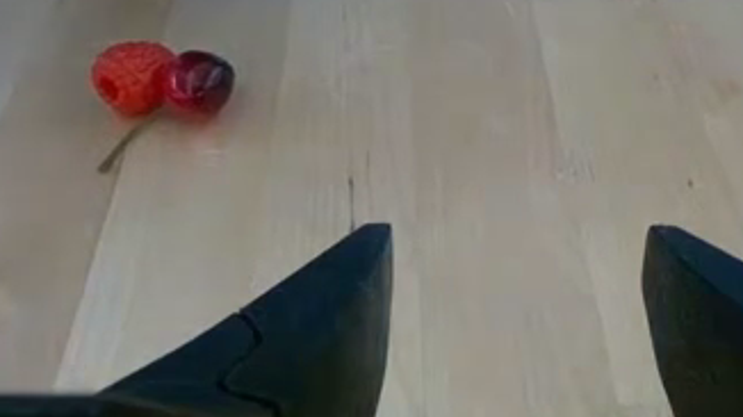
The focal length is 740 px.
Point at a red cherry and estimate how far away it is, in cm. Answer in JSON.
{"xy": [199, 76], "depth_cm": 23.6}
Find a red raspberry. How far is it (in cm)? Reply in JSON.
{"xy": [126, 74], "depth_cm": 23.7}
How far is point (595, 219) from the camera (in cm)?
21.3
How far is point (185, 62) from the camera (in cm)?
23.9
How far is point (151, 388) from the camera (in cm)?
6.1
